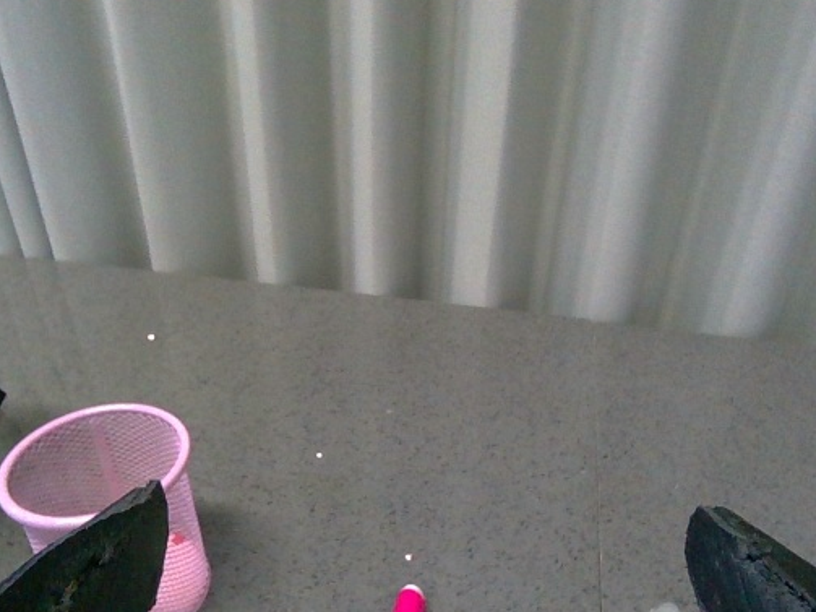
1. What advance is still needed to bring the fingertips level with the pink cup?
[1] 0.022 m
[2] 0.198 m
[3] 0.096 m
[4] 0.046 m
2
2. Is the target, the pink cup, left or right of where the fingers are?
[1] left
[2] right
1
